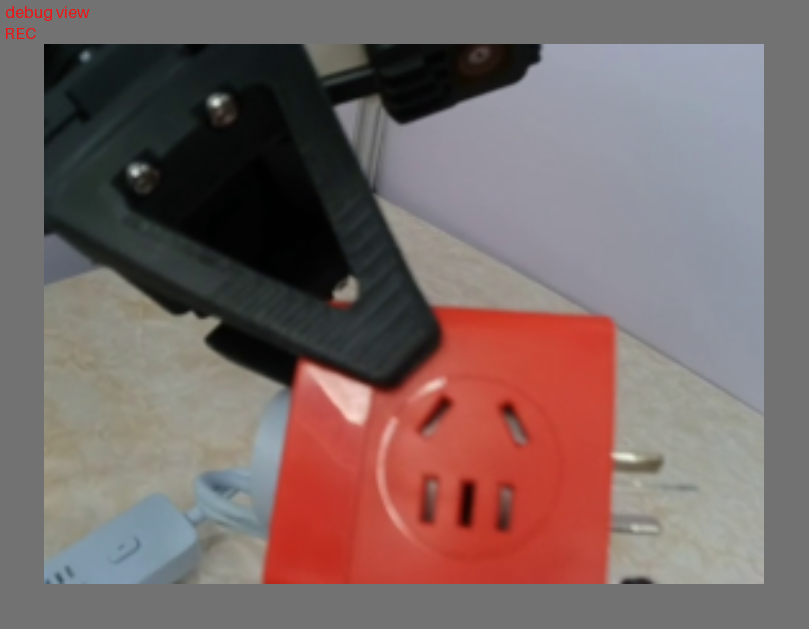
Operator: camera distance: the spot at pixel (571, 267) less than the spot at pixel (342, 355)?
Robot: No
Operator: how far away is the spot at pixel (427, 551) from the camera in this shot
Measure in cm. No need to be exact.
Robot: 9 centimetres
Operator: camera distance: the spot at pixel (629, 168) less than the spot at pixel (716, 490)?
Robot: No
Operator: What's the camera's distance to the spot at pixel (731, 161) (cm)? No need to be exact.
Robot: 49 centimetres
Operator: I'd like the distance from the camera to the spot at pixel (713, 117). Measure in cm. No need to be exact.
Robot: 49 centimetres
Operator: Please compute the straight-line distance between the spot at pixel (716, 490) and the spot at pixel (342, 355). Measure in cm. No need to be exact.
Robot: 46 centimetres
